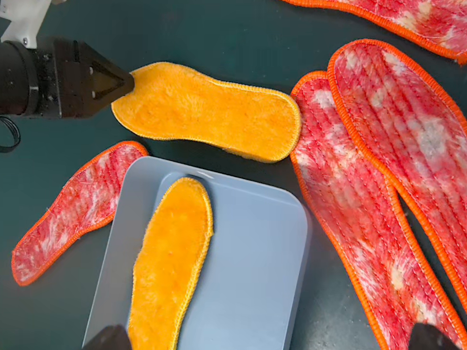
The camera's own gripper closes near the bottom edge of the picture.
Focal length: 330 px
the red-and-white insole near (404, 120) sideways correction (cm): right: 10.8
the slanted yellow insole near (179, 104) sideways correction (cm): left: 8.7
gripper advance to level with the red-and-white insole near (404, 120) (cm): 17.7
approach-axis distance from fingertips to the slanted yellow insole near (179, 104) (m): 0.262
